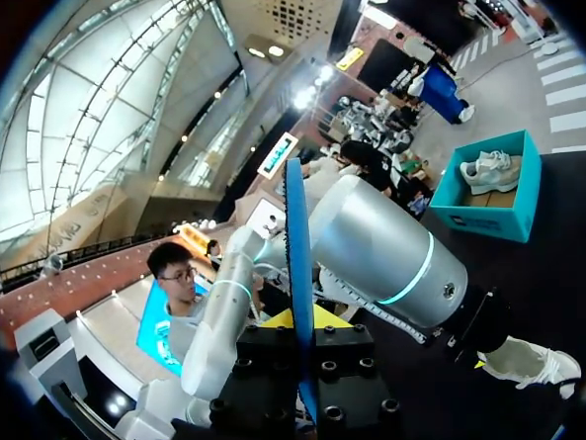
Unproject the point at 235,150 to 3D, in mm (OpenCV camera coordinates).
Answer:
(-2006, -2405, 6784)

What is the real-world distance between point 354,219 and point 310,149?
7106 mm

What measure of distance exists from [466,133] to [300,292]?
3048 mm

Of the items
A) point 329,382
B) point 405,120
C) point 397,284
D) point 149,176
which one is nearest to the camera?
point 329,382

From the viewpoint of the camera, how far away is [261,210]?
699.5 cm

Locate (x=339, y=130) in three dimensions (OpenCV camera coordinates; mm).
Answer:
(1448, -2902, 6134)

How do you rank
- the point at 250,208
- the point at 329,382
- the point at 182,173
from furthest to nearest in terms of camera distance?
the point at 250,208 > the point at 182,173 > the point at 329,382

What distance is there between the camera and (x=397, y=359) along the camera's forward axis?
490 millimetres

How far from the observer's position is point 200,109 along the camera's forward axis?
15.779 feet

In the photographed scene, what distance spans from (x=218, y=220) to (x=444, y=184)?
764.5 centimetres

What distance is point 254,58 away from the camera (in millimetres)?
4941

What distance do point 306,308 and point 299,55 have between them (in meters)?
7.413

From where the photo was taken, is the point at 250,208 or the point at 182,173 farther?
the point at 250,208

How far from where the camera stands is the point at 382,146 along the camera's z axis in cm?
433.6

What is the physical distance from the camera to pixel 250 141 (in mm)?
6977

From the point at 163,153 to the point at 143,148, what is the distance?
0.734m

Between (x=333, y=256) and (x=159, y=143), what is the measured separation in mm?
5708

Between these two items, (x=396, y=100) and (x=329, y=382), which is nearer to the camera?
(x=329, y=382)

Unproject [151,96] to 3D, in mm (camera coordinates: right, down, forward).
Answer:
(-3148, -2737, 3184)

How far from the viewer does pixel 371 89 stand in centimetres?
502.9

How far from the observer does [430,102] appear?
2209 millimetres

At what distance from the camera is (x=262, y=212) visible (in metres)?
6.986

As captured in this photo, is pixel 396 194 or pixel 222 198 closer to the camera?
pixel 396 194
